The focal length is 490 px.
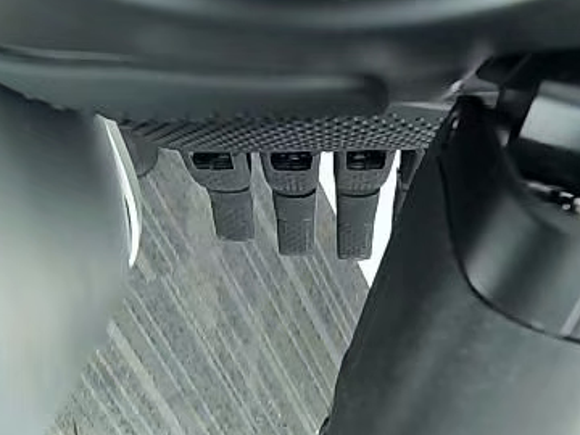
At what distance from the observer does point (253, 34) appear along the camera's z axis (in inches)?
2.08

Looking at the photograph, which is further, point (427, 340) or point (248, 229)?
point (248, 229)

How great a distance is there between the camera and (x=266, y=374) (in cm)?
70.2

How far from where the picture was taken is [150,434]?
654 mm

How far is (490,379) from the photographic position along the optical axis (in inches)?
2.25

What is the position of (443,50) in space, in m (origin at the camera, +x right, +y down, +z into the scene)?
(0.017, -0.018, 0.053)

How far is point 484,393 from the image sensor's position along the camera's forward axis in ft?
0.191

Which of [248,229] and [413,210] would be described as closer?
[413,210]

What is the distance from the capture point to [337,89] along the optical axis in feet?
0.206

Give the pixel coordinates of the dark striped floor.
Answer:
[200,418]

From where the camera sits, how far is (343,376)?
82 millimetres

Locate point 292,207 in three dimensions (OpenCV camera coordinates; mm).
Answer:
(1, -3, 166)

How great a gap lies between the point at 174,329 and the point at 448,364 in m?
0.636

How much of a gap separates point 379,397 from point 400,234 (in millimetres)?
25

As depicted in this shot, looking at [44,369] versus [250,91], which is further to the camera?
[44,369]

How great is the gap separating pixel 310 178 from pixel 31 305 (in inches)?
3.30

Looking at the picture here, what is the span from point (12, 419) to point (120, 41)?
2.73 inches

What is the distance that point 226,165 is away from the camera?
0.437ft
